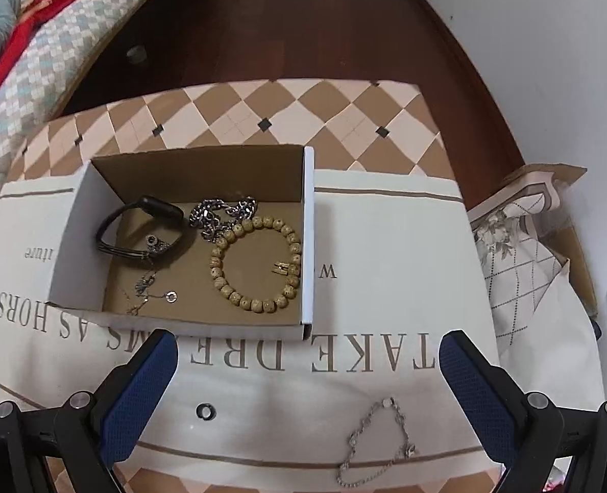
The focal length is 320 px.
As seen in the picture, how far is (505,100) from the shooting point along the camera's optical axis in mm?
819

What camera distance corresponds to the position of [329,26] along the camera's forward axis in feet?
3.79

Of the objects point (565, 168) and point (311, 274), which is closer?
point (311, 274)

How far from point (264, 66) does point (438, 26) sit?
3.022 ft

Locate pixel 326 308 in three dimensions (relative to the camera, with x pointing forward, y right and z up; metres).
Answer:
(0.235, 0.017, -0.047)

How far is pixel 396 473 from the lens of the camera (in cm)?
18.4

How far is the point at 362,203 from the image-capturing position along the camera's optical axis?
27.1 cm

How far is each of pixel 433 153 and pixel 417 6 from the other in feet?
5.57

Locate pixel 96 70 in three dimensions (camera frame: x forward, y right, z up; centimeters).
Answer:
(106.7, -97.8, 82.0)

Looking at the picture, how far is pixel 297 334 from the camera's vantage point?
19.3 cm

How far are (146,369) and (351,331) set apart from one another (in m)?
0.17

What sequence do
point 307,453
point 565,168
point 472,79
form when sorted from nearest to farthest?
1. point 307,453
2. point 565,168
3. point 472,79

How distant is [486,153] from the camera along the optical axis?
0.89 meters

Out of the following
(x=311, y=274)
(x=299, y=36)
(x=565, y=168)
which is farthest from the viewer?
(x=299, y=36)

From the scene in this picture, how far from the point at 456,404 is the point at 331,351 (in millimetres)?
112

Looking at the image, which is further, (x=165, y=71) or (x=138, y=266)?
(x=165, y=71)

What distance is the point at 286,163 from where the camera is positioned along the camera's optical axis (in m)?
0.22

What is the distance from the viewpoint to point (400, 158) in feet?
0.96

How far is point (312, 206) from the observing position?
0.19m

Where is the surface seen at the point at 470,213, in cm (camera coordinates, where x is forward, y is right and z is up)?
(59.7, 35.4, 7.0)

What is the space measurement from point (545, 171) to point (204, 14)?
5.332 ft

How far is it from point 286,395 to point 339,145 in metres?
0.23

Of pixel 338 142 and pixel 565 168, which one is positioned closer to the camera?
pixel 338 142
